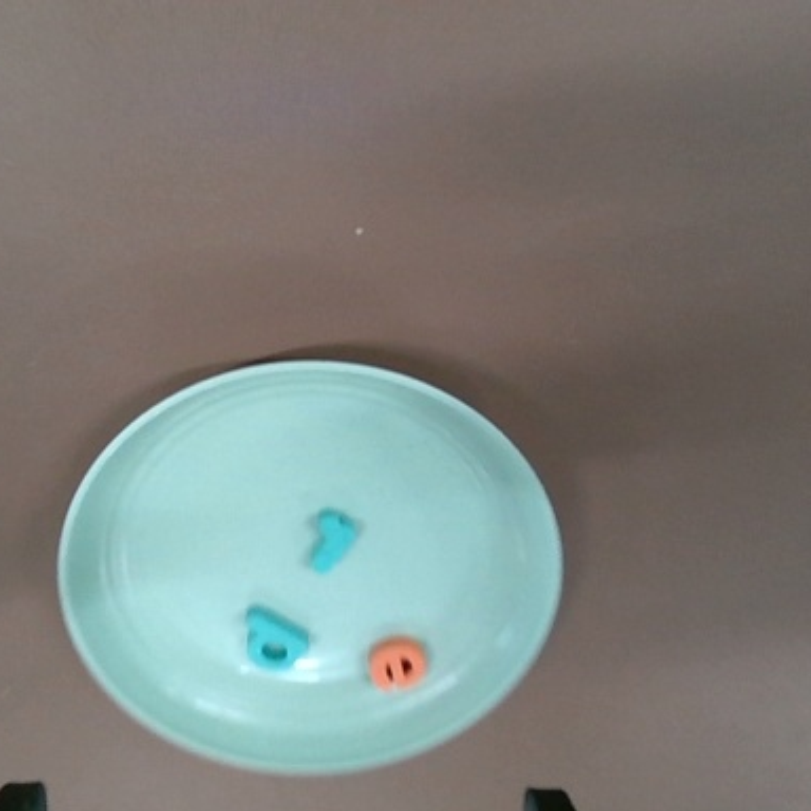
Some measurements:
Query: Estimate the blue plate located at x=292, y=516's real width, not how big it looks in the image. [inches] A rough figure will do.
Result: About 8 in
